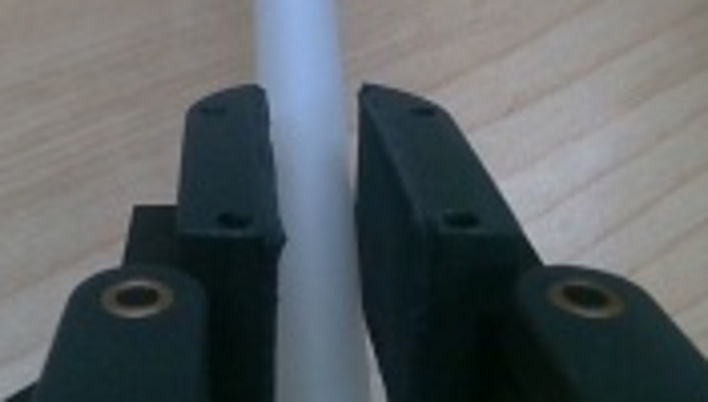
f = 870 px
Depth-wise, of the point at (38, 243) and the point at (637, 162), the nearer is the point at (38, 243).
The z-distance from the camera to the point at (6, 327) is five inches.
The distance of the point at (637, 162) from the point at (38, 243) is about four inches.
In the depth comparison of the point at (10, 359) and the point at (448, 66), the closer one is the point at (10, 359).
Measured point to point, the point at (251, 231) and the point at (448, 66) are four inches apart.
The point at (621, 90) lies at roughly seven inches from the camera.
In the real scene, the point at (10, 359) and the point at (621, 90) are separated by five inches, point to point.
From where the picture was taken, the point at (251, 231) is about three inches away.
